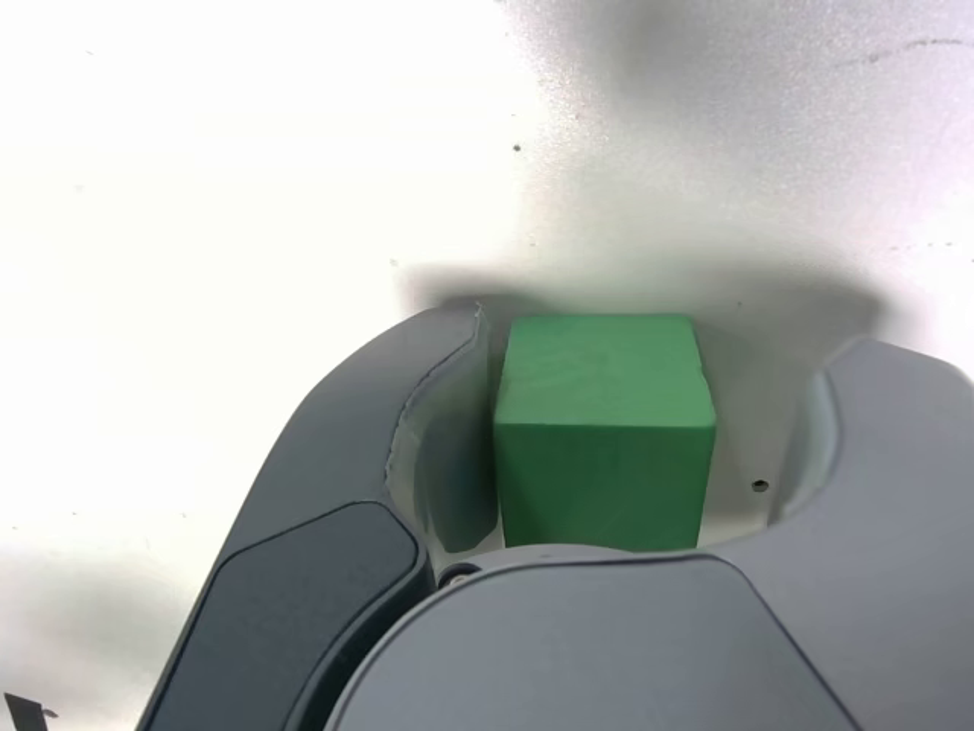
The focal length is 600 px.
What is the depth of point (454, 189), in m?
0.125
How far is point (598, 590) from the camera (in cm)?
5.8
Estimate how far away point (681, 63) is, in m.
0.105
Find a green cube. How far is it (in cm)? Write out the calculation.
Position in the image: (604, 425)
Edges: (495, 433), (714, 433)
Apparent size = 714 - 495 = 219 px
Actual size ≈ 3.7 cm
Depth = focal length * actual size / apparent size = 600 * 3.7 / 219 = 10.1 cm
